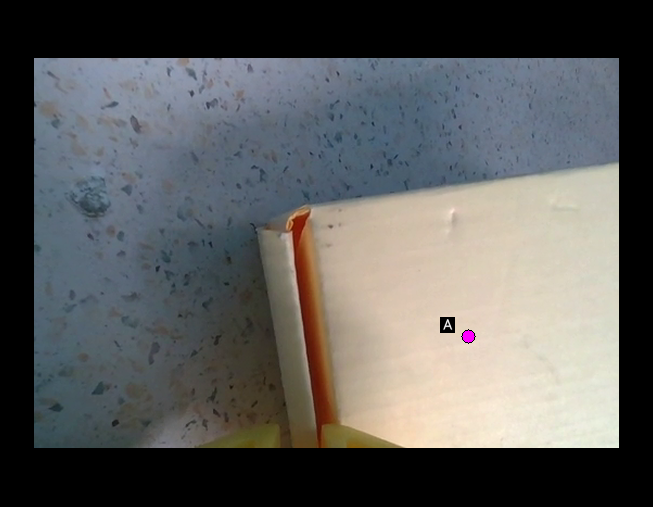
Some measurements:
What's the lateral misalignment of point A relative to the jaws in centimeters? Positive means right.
3.9
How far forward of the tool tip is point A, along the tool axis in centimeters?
1.6
